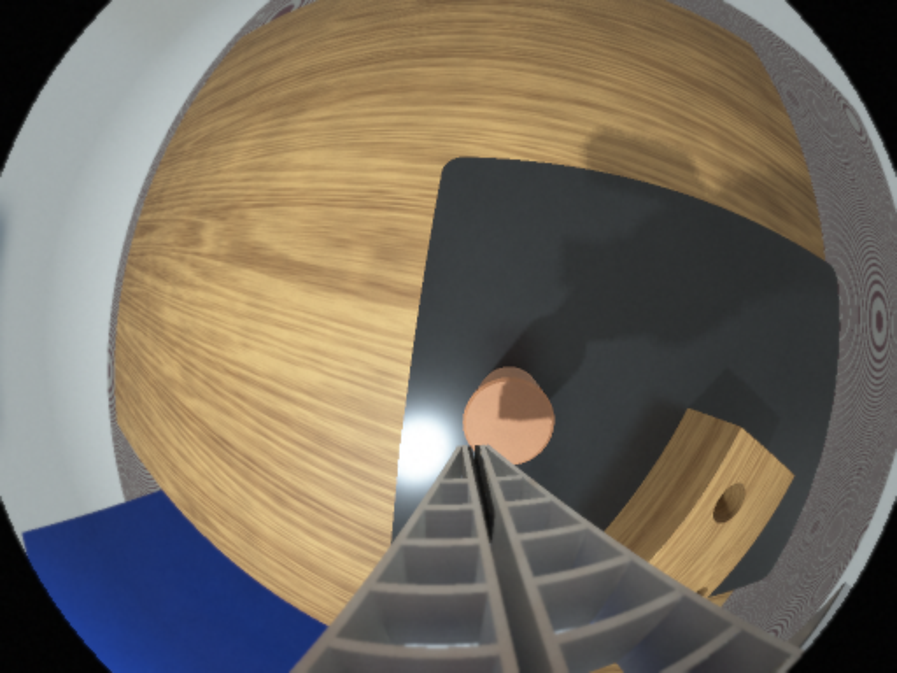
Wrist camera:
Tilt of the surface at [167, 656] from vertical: 0°
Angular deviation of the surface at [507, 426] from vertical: 90°
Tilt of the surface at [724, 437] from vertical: 1°
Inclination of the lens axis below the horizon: 78°
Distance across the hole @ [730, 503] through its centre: 1 inch
